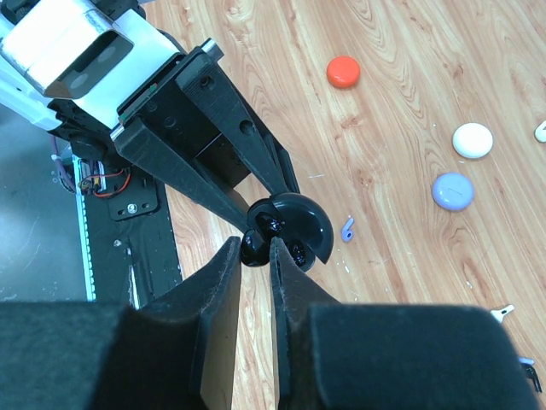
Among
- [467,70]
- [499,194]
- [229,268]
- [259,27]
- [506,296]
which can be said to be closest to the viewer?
[229,268]

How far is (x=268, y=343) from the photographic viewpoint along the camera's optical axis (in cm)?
41.1

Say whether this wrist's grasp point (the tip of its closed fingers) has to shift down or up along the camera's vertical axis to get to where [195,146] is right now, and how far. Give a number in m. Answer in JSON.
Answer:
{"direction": "up", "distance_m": 0.055}

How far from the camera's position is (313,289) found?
0.09 meters

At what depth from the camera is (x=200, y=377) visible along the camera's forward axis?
2.45 inches

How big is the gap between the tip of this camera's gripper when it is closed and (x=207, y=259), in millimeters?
311

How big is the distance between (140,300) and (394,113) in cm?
43.9

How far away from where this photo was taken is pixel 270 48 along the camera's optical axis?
0.53 m

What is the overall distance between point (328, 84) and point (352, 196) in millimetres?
180

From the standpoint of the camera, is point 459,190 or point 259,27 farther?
point 259,27

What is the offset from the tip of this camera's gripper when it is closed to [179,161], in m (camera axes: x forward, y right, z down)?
(0.040, -0.045, -0.043)

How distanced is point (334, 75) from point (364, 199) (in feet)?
0.62

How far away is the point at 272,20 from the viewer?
0.54m

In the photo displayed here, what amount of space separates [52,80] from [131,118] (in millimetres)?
45

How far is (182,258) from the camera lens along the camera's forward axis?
447mm

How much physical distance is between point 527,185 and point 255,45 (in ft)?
1.46

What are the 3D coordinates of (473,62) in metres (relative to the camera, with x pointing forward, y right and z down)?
(0.496, 0.308, -0.211)

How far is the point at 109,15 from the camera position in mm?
148

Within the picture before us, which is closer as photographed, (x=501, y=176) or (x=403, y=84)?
(x=501, y=176)

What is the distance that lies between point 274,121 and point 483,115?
30.1cm

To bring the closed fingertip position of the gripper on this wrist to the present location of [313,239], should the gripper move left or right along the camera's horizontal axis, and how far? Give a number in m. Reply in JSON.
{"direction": "right", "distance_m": 0.029}

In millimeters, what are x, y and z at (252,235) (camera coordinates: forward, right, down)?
(159, -9, 16)

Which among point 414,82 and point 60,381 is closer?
point 60,381

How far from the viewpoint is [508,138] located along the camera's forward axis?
0.46 metres

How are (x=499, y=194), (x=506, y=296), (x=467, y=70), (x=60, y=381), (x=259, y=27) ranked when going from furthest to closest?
(x=259, y=27) > (x=467, y=70) > (x=499, y=194) > (x=506, y=296) > (x=60, y=381)

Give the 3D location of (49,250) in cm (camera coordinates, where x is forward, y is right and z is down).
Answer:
(45.9, -30.9, 6.7)

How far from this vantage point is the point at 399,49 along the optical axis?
511 millimetres
